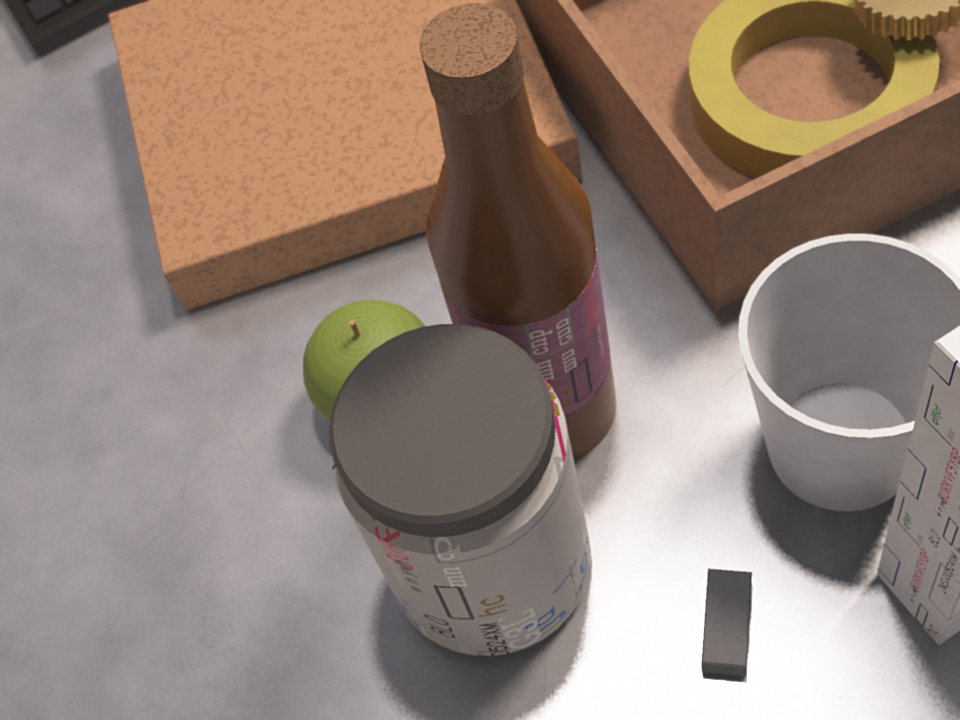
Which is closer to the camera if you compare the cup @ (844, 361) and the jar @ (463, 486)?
jar
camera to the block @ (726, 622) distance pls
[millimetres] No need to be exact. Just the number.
544
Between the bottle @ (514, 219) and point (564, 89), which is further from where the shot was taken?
point (564, 89)
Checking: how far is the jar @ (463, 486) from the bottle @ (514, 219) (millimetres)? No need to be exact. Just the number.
91
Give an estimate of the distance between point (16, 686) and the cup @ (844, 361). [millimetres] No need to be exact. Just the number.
374
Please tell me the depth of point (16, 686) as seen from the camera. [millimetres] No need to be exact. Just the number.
588
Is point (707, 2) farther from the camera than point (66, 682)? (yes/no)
yes
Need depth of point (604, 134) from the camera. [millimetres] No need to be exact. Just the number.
670
